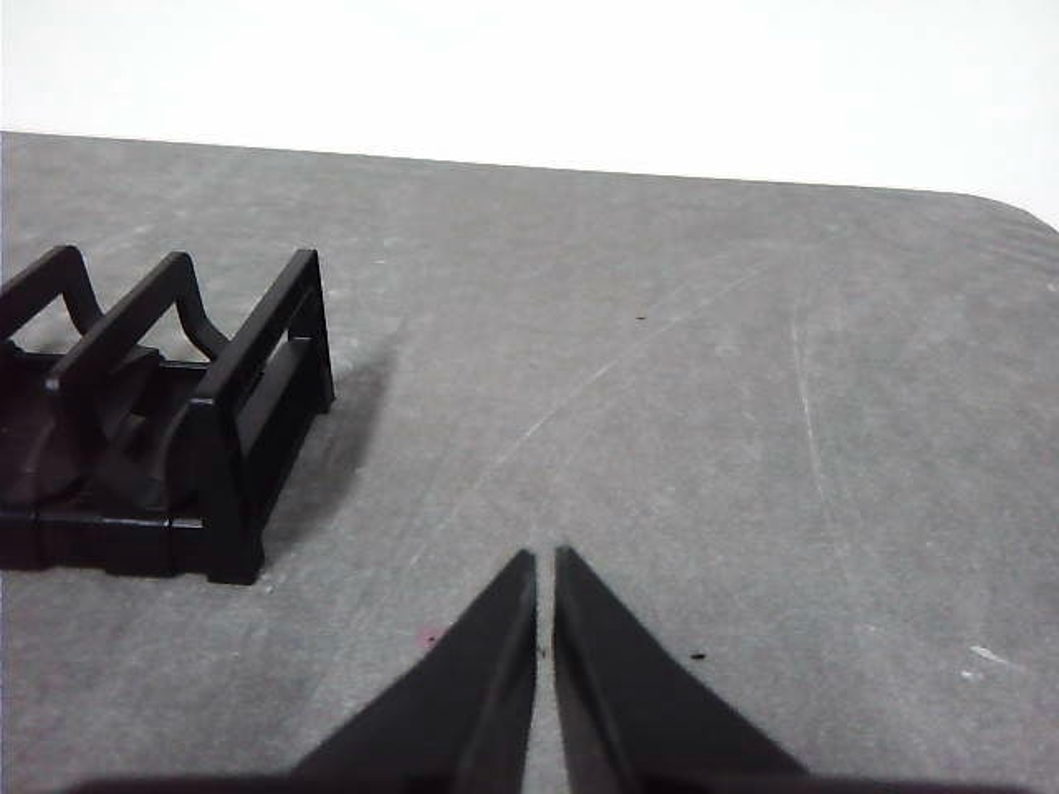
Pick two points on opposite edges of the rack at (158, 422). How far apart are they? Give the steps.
True span: about 12.9 cm
Edges: (162, 575), (168, 254)
Span in pixels = sqrt((168 - 162)^2 + (575 - 254)^2) = 321 px
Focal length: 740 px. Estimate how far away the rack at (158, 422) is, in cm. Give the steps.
Distance from the camera = focal length * true span / span in pixels = 740 * 12.9 / 321 = 29.7 cm
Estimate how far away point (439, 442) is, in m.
0.341
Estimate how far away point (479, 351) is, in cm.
41.0
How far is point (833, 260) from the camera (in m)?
0.551
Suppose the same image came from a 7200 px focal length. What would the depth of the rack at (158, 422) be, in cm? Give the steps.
Distance from the camera = focal length * true span / span in pixels = 7200 * 12.9 / 321 = 289.3 cm
